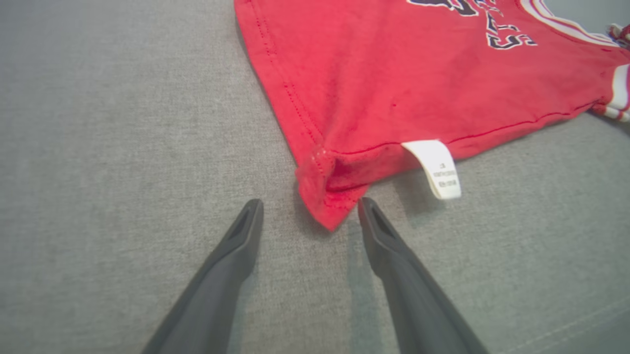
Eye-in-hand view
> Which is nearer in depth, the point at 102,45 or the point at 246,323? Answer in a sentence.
Between the point at 102,45 and the point at 246,323, the one that comes first in depth is the point at 246,323.
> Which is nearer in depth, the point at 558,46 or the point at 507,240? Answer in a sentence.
Between the point at 558,46 and the point at 507,240, the one that comes first in depth is the point at 507,240.
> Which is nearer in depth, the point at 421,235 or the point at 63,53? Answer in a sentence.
Between the point at 421,235 and the point at 63,53, the one that comes first in depth is the point at 421,235.
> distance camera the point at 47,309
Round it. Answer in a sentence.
The distance from the camera to the point at 47,309 comes out to 8 cm.
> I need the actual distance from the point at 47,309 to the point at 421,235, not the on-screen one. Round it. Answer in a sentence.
As the crow flies, the point at 47,309 to the point at 421,235 is 15 cm.
